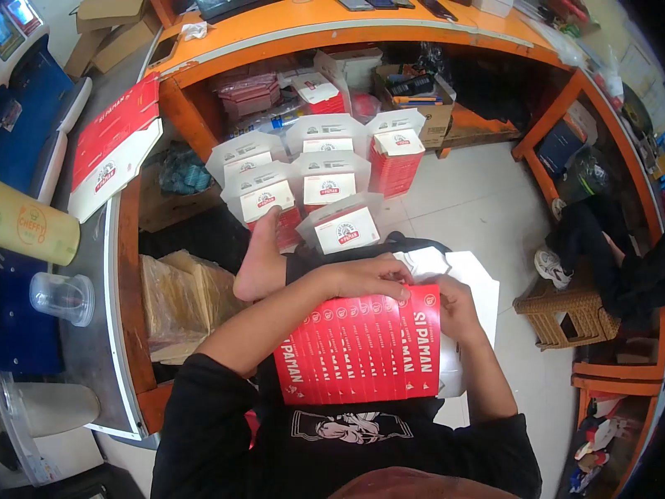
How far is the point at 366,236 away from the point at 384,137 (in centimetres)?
39.6

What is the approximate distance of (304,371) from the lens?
0.387 metres

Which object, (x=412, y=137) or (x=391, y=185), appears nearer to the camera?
(x=412, y=137)

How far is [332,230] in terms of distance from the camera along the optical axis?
0.778 m

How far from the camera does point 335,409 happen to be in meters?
0.355

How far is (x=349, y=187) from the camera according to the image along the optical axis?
2.744 ft

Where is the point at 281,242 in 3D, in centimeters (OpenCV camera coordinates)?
(-22.3, -3.0, 110.3)

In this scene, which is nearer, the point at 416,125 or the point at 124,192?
the point at 124,192

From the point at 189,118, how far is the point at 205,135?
0.089 meters

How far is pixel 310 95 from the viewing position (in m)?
0.740

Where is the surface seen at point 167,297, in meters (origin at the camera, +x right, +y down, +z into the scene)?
(-0.331, 0.100, 0.435)

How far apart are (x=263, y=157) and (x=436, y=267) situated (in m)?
0.678

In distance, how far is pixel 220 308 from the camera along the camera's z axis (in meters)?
0.629

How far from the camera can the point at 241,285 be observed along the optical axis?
532 millimetres

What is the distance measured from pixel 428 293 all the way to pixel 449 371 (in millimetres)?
205

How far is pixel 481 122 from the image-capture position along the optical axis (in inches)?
43.72

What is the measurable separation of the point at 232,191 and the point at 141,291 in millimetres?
509

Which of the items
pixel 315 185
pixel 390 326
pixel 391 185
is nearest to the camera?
pixel 390 326

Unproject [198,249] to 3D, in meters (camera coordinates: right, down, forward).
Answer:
(-0.621, 0.000, 1.083)

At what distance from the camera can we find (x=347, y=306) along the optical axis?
38.1 centimetres

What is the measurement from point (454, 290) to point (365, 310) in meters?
0.144

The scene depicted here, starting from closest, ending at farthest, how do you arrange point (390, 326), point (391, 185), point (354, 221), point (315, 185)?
1. point (390, 326)
2. point (354, 221)
3. point (315, 185)
4. point (391, 185)
